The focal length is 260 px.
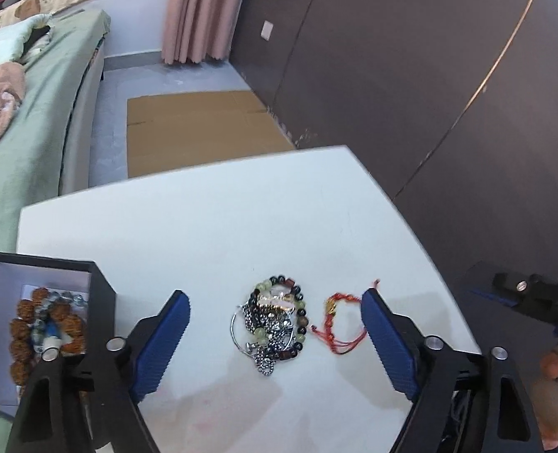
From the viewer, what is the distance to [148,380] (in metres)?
0.063

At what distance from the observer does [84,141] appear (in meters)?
0.560

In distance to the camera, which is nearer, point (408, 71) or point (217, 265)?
point (217, 265)

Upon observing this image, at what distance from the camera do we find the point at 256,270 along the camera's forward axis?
224 mm

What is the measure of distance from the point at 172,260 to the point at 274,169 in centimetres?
16.3

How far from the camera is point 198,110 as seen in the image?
107.0 cm

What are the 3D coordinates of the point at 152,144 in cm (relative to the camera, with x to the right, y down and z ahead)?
(-49.3, -32.1, 87.3)

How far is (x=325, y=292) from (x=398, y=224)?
151mm

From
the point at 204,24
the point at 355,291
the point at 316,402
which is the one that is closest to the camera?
the point at 316,402

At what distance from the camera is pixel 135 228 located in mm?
209

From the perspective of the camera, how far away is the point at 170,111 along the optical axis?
1.013 meters

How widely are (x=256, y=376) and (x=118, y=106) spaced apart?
1281 mm

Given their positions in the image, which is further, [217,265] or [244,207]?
[244,207]

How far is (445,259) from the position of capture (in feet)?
1.954

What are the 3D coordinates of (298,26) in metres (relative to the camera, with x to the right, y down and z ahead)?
(0.090, -0.848, 0.837)

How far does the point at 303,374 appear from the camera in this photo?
0.596 feet

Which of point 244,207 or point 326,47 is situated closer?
point 244,207

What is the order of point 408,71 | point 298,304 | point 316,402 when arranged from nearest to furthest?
point 316,402 < point 298,304 < point 408,71

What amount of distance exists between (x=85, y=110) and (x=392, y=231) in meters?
0.882

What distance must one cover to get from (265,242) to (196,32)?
1493mm

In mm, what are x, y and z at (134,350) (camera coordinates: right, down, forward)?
(-46, 40, 65)

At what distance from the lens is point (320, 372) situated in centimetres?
18.6

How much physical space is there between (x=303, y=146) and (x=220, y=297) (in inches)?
36.87
